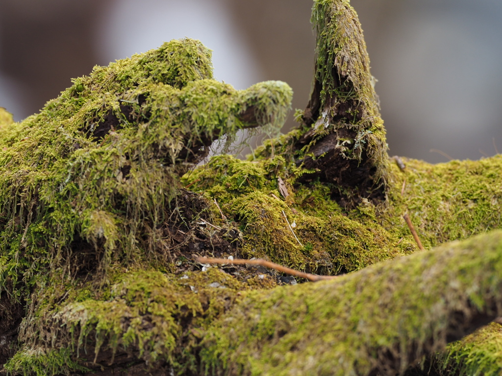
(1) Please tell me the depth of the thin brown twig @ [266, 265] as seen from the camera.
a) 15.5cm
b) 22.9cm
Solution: b
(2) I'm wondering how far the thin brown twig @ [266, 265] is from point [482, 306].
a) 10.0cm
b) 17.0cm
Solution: a
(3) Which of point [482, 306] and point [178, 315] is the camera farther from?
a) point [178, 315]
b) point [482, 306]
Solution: a
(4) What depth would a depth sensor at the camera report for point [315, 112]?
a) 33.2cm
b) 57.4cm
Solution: a
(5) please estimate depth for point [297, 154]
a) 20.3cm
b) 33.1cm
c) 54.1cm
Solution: b
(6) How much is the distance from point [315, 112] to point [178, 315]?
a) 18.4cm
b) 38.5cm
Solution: a
